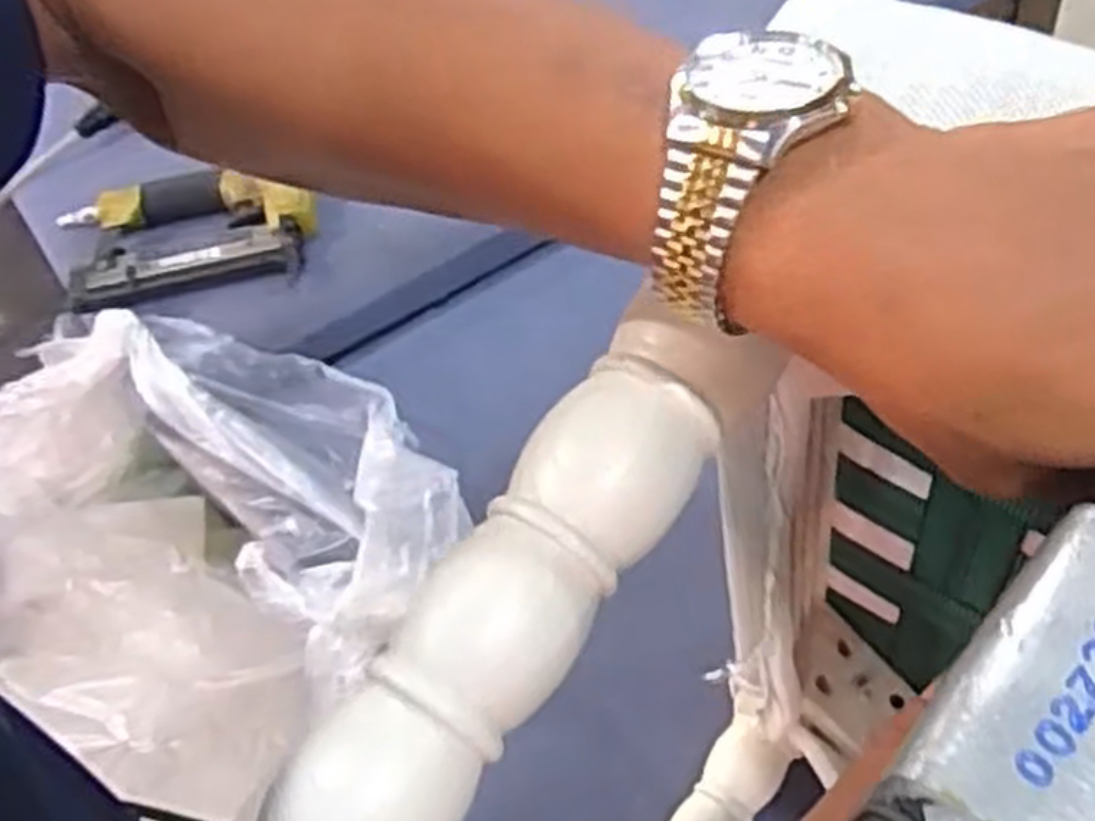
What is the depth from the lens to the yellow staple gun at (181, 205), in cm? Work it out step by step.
Opposite edges: (72, 274), (316, 219)
True size across the line of sight ~ 20.5 cm
Size in pixels = sqrt((316 - 72)**2 + (274 - 219)**2) = 250 px
Focal length ~ 1120 px
Depth = focal length * true size / size in pixels = 1120 * 20.5 / 250 = 91.8 cm
